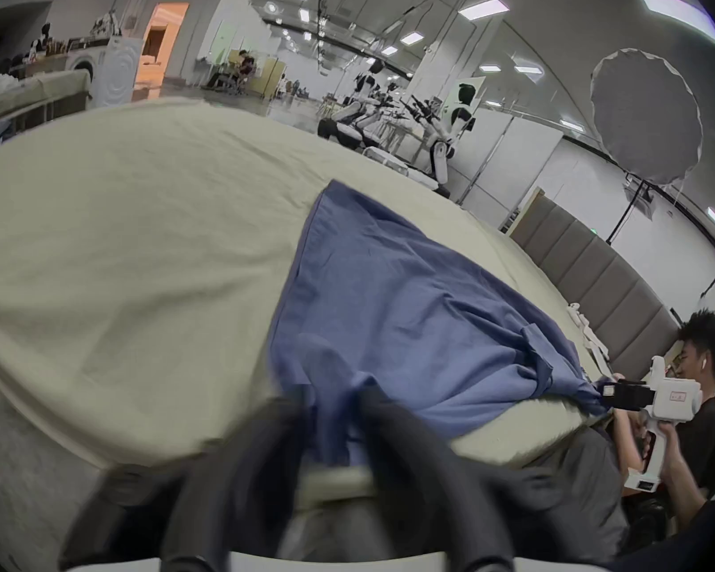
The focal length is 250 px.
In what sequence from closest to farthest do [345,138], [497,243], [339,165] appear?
[339,165] → [497,243] → [345,138]

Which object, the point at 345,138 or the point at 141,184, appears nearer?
the point at 141,184

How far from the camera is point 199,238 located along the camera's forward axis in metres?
0.20

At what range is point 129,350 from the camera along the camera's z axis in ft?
0.35

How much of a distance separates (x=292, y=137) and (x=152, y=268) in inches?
29.48

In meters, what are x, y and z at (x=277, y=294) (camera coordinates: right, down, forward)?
(-0.065, 0.007, 0.198)

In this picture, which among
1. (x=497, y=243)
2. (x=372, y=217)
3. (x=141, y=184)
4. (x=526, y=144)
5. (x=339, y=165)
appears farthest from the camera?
(x=526, y=144)

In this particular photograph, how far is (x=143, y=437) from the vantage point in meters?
0.08

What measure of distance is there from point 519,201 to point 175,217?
3231 millimetres

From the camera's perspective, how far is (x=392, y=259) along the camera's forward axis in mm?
323

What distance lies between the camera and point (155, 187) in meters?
0.22

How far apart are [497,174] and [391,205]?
3.25 metres

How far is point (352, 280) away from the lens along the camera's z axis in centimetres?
24.9

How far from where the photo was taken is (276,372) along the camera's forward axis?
0.464 ft

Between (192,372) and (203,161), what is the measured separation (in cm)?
35.3

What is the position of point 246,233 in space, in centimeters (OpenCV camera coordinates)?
(-11.4, -5.4, 23.9)

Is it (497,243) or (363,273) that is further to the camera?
(497,243)

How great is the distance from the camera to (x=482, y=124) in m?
3.25

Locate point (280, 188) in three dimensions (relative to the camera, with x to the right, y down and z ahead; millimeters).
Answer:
(-117, -151, 358)

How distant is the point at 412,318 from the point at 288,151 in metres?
0.52

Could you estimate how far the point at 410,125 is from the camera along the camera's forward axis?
350.1 cm

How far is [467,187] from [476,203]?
40.4 centimetres

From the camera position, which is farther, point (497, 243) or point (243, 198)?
point (497, 243)
